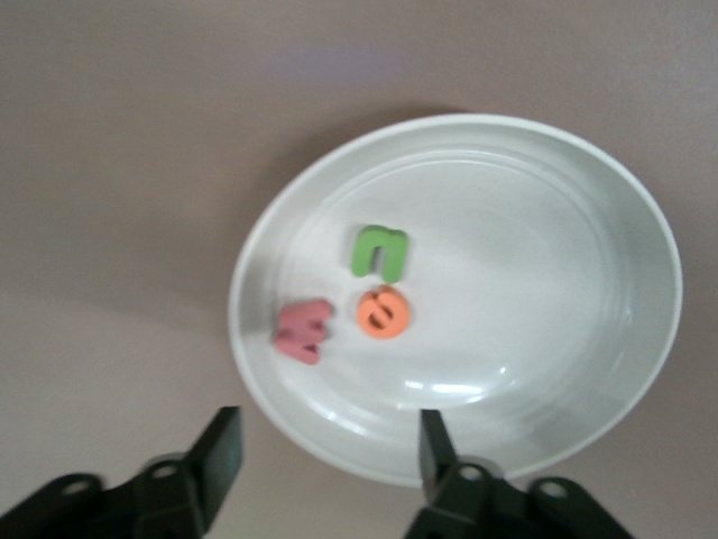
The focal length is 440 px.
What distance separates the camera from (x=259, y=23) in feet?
0.547

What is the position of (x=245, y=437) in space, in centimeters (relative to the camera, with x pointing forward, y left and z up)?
(27.4, 7.4, -10.5)

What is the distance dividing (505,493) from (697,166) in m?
0.162

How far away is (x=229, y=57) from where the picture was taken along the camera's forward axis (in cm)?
17.3

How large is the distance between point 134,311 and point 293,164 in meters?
0.123

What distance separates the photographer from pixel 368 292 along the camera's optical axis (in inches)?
8.34

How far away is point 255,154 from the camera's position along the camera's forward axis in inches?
7.50

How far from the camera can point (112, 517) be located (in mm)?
103

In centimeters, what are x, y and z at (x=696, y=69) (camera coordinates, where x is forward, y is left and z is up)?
(16.5, -12.8, 7.8)

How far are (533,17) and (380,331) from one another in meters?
0.146

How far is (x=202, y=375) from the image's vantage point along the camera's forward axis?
0.828 ft

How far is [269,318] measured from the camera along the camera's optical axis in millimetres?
216

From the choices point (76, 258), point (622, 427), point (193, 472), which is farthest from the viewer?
point (622, 427)

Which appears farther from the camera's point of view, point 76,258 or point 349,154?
point 76,258

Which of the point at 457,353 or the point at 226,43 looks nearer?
the point at 226,43

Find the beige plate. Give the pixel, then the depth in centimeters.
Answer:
(527, 258), 20.1 centimeters

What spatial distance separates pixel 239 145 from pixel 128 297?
0.106m

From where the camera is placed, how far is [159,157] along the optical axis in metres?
0.193
